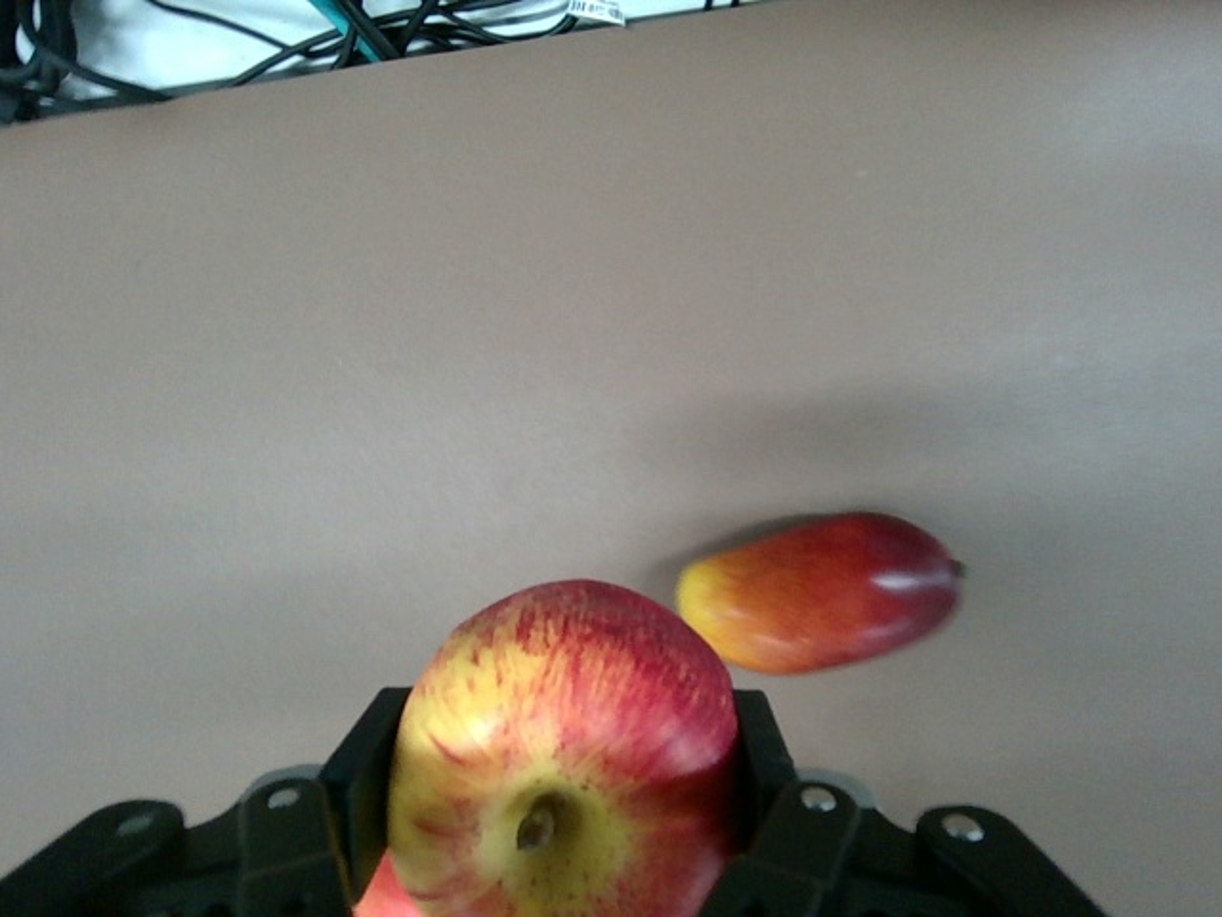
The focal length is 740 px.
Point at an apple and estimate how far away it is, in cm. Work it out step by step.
Location: (821, 589)
Edges: (801, 525), (843, 664)
Span in the image = √((843 − 801)² + (664 − 525)²) = 145 px
Real span ≈ 6.1 cm
Distance = focal length × real span / span in the image = 740 × 6.1 / 145 = 31.1 cm
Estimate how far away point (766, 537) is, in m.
0.36
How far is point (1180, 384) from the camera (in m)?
0.35
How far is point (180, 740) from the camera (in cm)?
38.6
